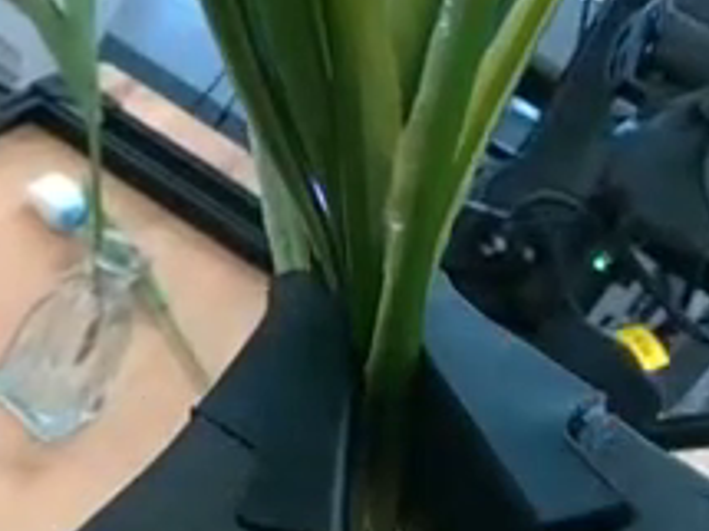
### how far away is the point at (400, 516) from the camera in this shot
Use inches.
roughly 3.7in

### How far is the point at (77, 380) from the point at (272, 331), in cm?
roughly 53.4cm

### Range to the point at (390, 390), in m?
roughly 0.090m

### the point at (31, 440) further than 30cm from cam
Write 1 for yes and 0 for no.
1

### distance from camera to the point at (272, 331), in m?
roughly 0.090m

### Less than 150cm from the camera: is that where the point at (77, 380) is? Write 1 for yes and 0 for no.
1

